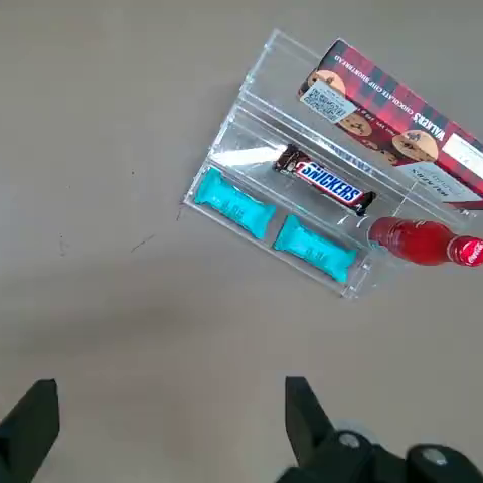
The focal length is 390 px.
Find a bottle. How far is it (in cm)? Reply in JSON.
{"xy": [420, 242], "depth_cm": 43.1}
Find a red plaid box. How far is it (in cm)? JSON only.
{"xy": [348, 90], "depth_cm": 37.9}
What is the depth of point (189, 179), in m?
0.622
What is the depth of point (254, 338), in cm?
64.9
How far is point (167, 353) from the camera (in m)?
0.653
